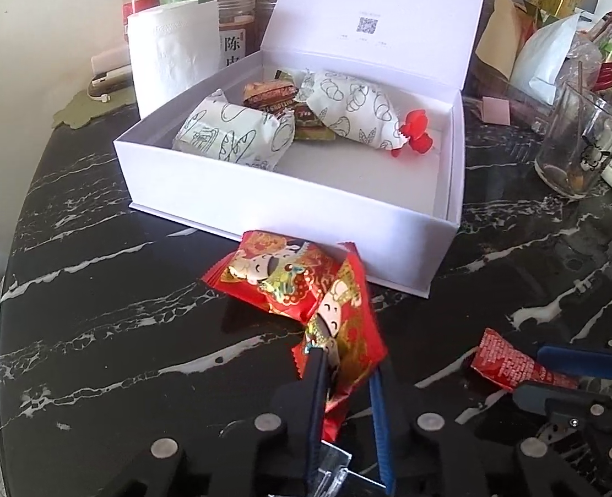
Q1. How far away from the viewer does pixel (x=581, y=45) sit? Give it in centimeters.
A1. Roughly 25.8cm from the viewpoint.

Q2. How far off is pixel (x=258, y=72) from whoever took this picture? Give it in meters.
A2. 0.342m, roughly.

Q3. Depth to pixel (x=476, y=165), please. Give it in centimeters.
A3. It's about 29.9cm away.

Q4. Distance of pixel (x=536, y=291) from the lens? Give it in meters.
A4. Roughly 0.197m from the viewpoint.

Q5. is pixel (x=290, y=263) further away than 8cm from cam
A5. yes

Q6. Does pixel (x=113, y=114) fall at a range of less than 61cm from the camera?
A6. yes

